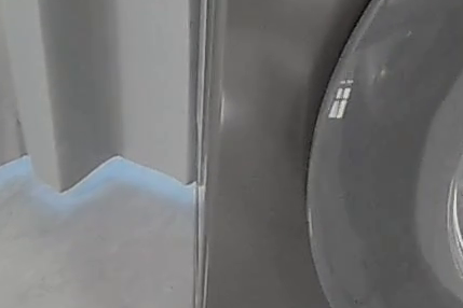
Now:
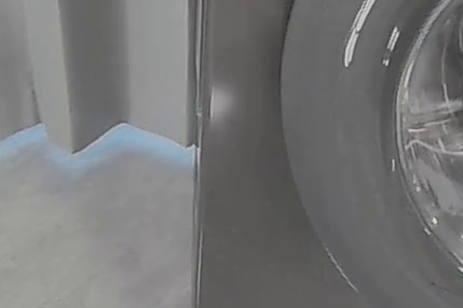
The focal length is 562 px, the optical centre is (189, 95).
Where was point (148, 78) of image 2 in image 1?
[142, 108]
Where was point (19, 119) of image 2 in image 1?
[3, 151]
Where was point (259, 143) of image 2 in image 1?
[275, 238]
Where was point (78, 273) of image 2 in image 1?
out of view
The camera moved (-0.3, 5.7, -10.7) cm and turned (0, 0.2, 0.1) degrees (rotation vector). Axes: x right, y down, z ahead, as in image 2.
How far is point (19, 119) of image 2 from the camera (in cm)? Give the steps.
Same point in image 1: (3, 151)
Lens distortion: too large to triangulate
Depth ≈ 113.3 cm
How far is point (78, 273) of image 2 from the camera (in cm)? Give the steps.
Same point in image 1: out of view, so can't triangulate
Depth ≈ 83.9 cm
